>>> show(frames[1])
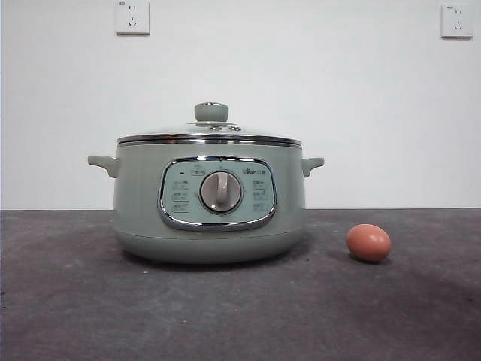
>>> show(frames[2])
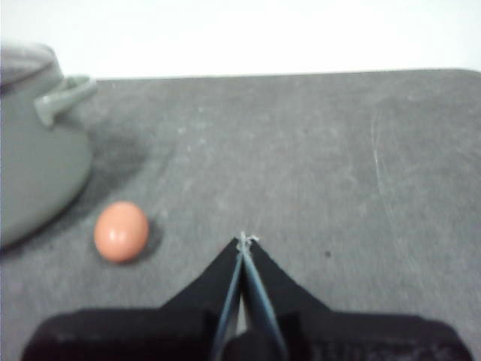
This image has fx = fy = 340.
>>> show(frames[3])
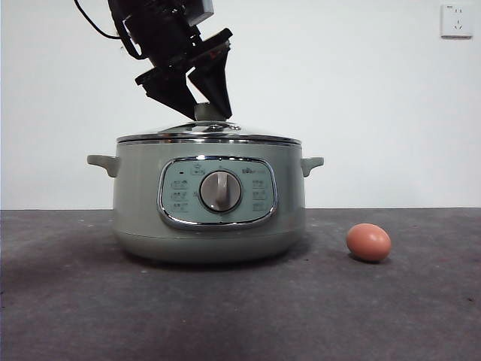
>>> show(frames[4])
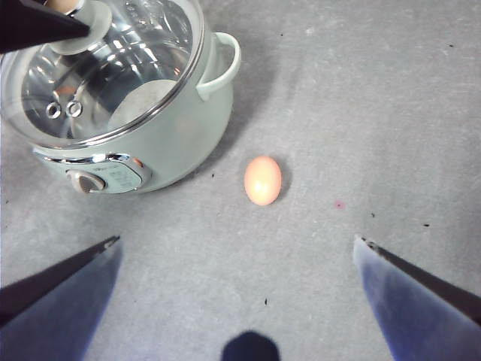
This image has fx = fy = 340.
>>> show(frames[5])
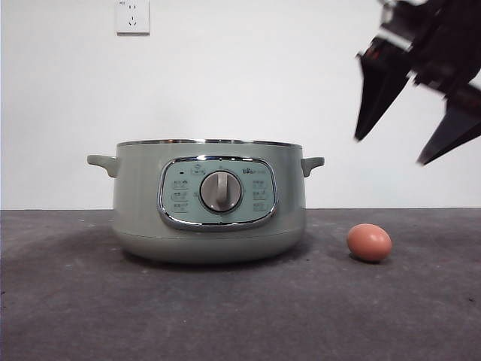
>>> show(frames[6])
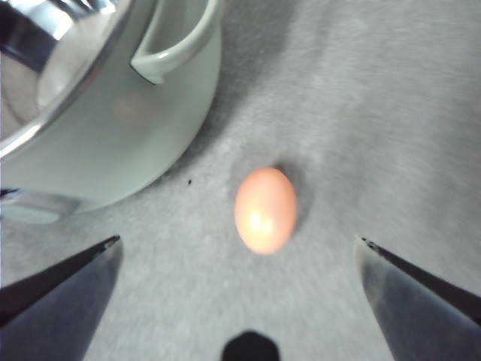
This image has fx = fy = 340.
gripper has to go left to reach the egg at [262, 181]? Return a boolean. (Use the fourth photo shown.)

false

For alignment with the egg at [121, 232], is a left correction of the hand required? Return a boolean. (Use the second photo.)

true

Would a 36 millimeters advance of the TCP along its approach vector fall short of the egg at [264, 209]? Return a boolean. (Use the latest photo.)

true

